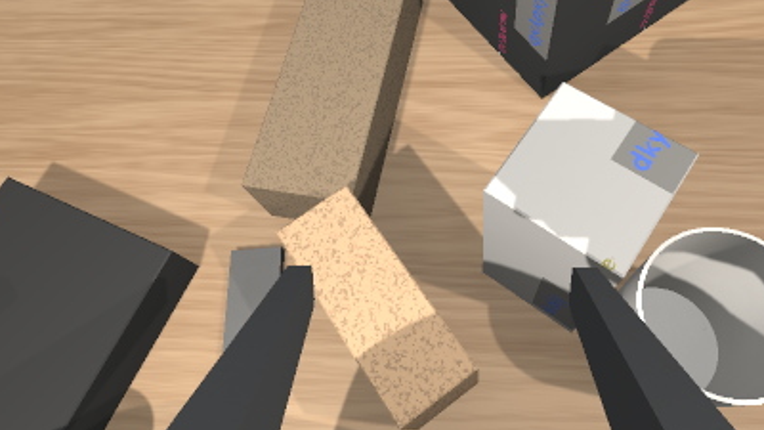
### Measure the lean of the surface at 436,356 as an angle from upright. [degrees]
90

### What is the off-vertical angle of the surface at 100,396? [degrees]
0

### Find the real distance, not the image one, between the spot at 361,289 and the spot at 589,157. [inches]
4

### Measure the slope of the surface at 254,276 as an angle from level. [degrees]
0

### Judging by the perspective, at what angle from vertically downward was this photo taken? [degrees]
21

